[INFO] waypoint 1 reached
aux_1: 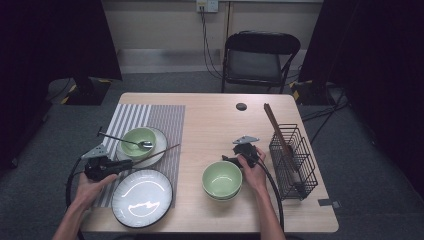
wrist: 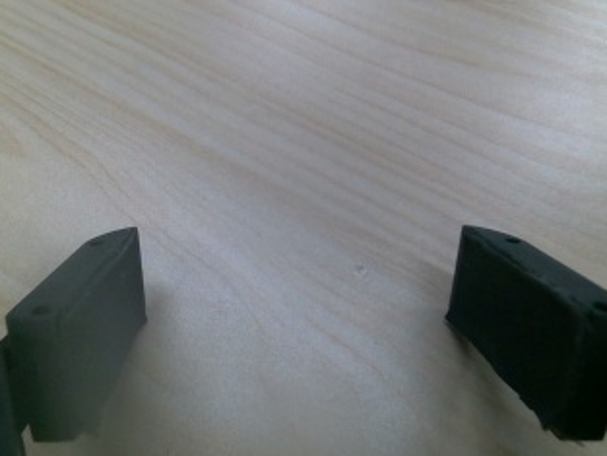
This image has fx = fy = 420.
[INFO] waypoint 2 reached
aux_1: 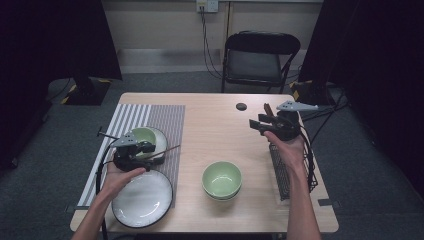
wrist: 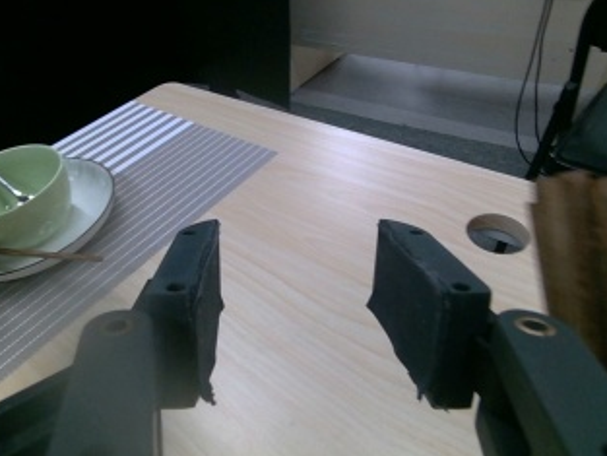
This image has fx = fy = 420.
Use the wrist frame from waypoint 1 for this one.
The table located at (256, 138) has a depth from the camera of 13.0cm.
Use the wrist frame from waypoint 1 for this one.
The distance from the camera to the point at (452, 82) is 14.8cm.
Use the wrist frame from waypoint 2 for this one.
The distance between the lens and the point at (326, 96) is 195.7cm.
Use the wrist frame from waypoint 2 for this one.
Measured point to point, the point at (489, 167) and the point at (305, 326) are 137.0cm apart.
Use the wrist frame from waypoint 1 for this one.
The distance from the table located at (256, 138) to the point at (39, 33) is 9.6cm.
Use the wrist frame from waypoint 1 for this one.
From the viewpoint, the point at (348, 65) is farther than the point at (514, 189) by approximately 2.1cm.
